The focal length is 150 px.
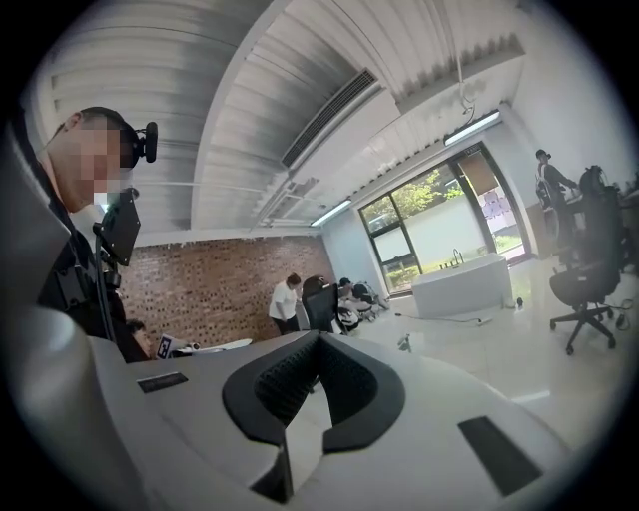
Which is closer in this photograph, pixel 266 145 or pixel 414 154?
pixel 266 145

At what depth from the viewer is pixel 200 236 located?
13.572 feet

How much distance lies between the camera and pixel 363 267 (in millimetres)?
6343

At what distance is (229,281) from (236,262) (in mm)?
670

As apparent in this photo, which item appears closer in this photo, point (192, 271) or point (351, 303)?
point (192, 271)

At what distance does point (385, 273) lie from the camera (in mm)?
6094

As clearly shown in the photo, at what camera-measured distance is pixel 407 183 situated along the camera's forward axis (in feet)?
16.436

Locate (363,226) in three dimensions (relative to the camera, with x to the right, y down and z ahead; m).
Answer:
(2.257, -1.110, 6.421)

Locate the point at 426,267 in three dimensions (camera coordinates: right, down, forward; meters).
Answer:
(4.293, 0.645, 4.857)

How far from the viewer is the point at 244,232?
5.180m

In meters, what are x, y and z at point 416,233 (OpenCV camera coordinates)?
(3.947, -0.682, 5.028)

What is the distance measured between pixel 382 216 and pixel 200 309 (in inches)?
287.56

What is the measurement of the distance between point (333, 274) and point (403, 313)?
398.5cm

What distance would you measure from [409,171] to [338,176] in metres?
2.662

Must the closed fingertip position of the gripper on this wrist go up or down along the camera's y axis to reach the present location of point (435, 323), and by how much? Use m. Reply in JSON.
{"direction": "down", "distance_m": 1.563}

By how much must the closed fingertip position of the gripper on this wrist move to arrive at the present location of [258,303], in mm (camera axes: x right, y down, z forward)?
(-1808, 1697, 4524)

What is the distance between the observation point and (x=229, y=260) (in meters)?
4.497

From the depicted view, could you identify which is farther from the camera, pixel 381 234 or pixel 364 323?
pixel 381 234

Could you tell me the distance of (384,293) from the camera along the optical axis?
580.4 centimetres

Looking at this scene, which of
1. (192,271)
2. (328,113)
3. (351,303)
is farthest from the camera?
(351,303)

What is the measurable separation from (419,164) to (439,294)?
14.251 feet

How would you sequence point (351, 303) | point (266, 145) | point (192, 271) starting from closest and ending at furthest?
point (266, 145) → point (192, 271) → point (351, 303)

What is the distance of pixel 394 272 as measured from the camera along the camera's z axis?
581.0cm

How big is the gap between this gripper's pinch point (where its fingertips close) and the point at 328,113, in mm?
2918

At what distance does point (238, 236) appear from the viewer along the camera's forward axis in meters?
4.977

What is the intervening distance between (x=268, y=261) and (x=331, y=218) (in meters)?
3.749

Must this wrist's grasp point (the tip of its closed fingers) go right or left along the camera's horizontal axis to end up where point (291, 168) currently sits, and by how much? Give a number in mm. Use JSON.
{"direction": "left", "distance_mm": 446}
